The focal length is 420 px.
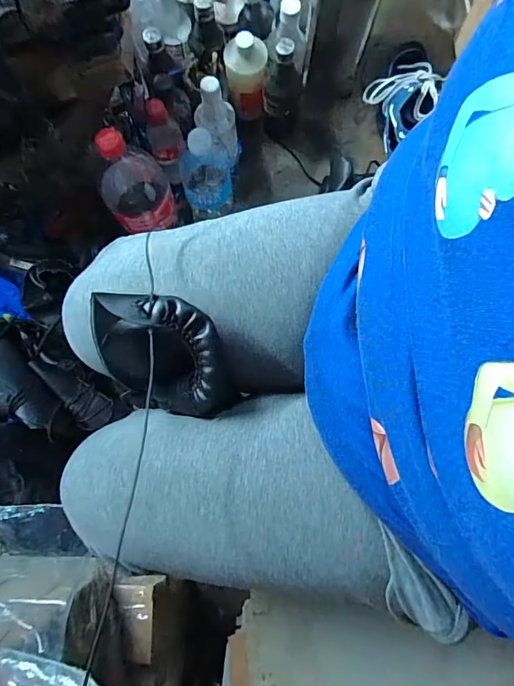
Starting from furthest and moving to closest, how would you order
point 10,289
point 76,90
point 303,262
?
point 10,289, point 76,90, point 303,262

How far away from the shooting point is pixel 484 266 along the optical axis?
149 mm

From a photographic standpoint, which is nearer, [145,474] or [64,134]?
[145,474]

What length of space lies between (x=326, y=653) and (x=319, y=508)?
0.354 meters

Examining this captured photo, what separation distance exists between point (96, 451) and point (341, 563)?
7.82 inches

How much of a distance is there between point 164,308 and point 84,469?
0.469 feet

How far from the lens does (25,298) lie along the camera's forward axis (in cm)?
65.8

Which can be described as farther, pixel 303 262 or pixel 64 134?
pixel 64 134

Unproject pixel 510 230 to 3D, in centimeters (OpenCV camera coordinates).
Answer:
(8.4, -3.7, 14.0)

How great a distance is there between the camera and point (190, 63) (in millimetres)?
743

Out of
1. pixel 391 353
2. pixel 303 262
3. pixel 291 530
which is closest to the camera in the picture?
pixel 391 353

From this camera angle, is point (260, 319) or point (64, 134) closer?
point (260, 319)

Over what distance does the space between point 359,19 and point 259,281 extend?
78.2cm

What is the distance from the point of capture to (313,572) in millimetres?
294

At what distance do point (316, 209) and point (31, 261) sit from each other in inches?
26.02

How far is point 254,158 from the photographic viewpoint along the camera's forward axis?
81.6 centimetres

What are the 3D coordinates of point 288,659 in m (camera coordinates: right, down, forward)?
(0.039, 0.395, 0.528)

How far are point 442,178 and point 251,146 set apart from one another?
72.6 centimetres

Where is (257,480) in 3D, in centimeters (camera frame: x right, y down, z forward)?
(0.1, 9.8, 30.4)

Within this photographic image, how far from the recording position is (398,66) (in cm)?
75.4

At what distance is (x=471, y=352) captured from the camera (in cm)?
15.6

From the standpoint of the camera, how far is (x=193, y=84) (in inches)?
28.30

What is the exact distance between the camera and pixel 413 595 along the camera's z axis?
0.948 feet
